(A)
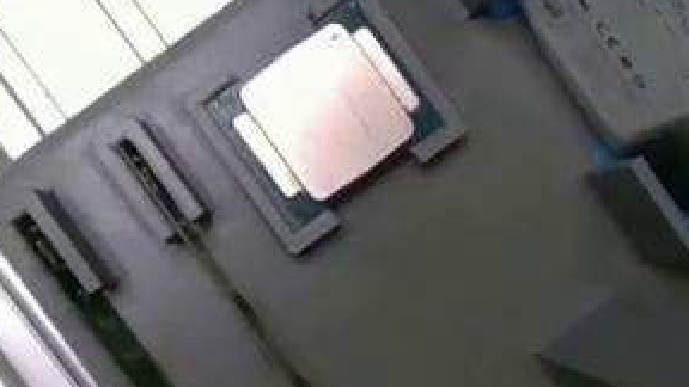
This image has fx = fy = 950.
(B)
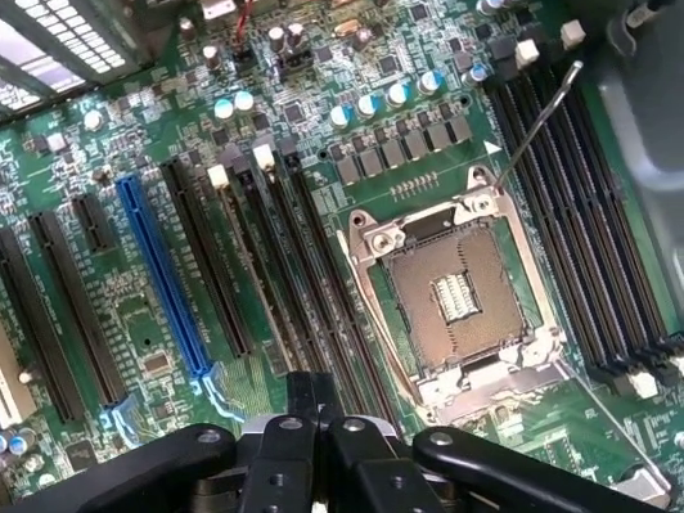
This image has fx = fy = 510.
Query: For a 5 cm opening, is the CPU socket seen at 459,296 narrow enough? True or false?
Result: false
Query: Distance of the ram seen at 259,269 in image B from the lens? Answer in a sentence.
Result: The ram seen at 259,269 in image B sits about 22.2 cm away.
